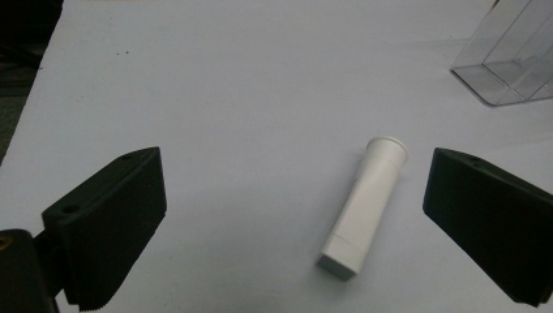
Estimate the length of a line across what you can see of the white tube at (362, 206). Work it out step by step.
Actual span: about 1.9 cm
Opposite edges: (347, 200), (381, 214)
Span in pixels = sqrt((381 - 347)^2 + (214 - 200)^2) = 37 px
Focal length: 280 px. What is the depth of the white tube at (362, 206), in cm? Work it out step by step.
Depth = focal length * actual span / span in pixels = 280 * 1.9 / 37 = 14.4 cm
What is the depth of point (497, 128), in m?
0.23
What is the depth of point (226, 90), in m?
0.23
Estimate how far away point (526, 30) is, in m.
0.21
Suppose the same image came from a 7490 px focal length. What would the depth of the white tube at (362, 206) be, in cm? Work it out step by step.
Depth = focal length * actual span / span in pixels = 7490 * 1.9 / 37 = 384.6 cm
